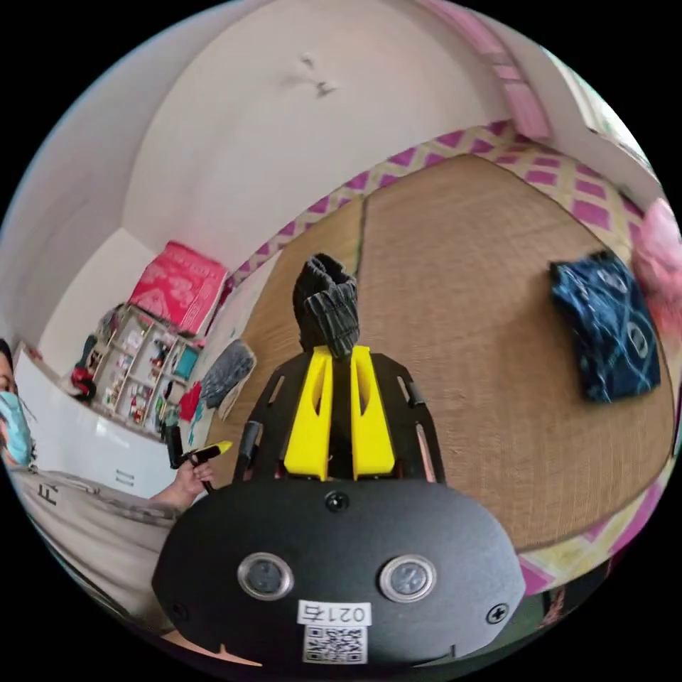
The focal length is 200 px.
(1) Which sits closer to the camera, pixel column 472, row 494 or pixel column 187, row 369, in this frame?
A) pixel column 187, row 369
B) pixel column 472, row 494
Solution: B) pixel column 472, row 494
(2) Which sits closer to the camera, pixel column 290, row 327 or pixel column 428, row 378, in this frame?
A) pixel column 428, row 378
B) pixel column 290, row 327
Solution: A) pixel column 428, row 378
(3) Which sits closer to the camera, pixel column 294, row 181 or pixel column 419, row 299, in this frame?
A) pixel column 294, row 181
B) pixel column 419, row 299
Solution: B) pixel column 419, row 299
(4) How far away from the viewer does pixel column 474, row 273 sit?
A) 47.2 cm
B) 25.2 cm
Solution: A) 47.2 cm
